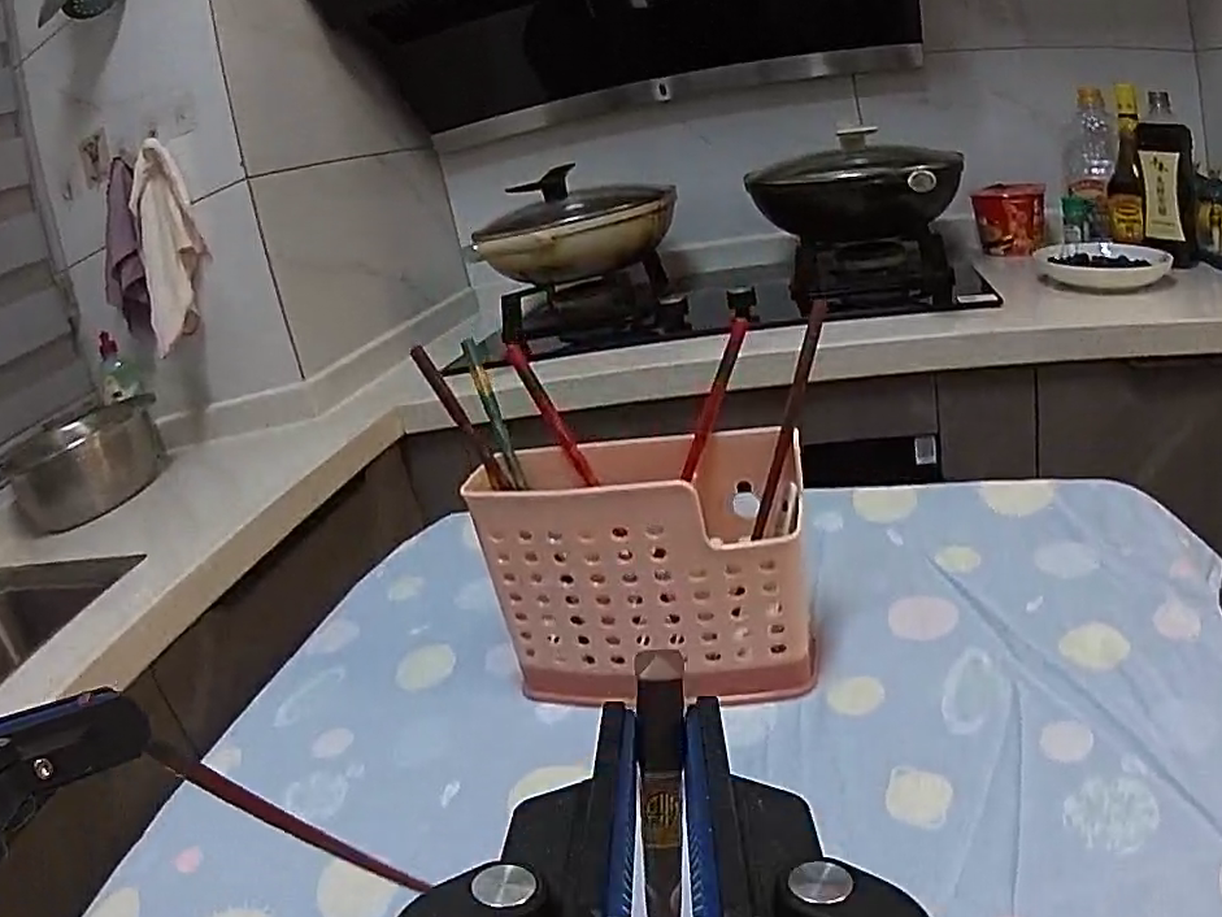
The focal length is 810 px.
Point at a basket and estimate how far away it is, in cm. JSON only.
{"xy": [640, 563], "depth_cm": 43.5}
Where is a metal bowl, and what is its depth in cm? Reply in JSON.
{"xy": [85, 463], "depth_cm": 87.6}
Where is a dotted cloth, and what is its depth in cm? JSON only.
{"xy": [1036, 726], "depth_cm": 39.5}
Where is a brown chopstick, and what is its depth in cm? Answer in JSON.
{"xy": [791, 416], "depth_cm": 44.4}
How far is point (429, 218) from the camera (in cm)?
137.4
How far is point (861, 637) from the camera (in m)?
0.498
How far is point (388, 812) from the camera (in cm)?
42.7
